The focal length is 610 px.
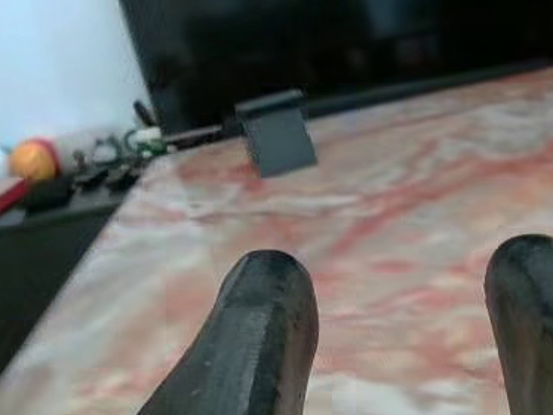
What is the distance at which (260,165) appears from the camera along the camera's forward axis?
2.168 ft

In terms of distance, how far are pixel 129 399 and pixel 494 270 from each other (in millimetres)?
271

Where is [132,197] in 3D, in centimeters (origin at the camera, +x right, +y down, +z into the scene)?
(-16.0, -0.9, 71.8)

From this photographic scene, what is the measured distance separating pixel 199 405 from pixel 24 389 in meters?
0.346

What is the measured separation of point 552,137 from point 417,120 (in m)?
0.210

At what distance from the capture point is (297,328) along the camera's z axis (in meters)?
0.082

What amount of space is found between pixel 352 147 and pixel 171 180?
0.725ft

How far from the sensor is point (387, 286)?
0.369 metres

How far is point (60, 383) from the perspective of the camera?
1.191 ft

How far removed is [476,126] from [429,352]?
0.418m

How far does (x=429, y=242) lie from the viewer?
16.25 inches

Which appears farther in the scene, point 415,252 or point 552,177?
point 552,177

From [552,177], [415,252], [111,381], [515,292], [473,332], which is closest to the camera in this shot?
[515,292]

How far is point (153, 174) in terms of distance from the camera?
2.636 ft

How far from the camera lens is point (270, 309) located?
79 millimetres

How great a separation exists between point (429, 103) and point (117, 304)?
0.537m

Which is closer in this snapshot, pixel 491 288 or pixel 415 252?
pixel 491 288

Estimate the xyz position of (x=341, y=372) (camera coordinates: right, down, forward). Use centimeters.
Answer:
(3.3, 8.4, 30.0)

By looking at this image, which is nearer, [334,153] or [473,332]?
[473,332]

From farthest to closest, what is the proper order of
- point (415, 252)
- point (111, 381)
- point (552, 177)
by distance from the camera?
1. point (552, 177)
2. point (415, 252)
3. point (111, 381)

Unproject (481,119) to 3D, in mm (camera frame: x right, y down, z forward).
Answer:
(237, -102, 681)

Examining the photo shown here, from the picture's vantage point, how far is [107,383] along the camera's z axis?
35.1 cm

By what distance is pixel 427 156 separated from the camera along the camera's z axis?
0.595 metres
